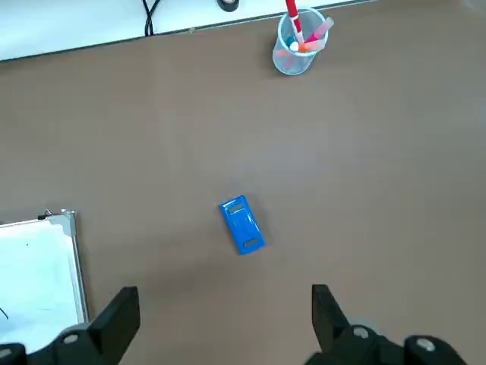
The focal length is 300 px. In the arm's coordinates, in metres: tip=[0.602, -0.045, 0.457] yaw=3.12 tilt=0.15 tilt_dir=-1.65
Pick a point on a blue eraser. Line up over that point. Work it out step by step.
Blue eraser: pixel (237, 213)
Spot straight below the gripper: (238, 220)
Offset right in the picture ≈ -0.002 m
Offset up in the picture ≈ 0.013 m
Picture right, in the arm's axes = (cos(yaw), sin(yaw)) = (cos(3.12), sin(3.12)) = (-1.000, 0.022)
Picture up, in the arm's axes = (-sin(yaw), cos(yaw)) = (-0.022, -1.000)
Move = offset right × picture right + offset up × picture up = -0.002 × (-1.000, 0.022) + 0.013 × (-0.022, -1.000) = (0.002, -0.013) m
New position = tip + move = (0.602, -0.045) + (0.002, -0.013) = (0.604, -0.058) m
Distance to move = √(0.002² + (-0.013)²) = 0.013 m
Lined up before moving (within 0.02 m)? 0.013 < 0.02, so yes
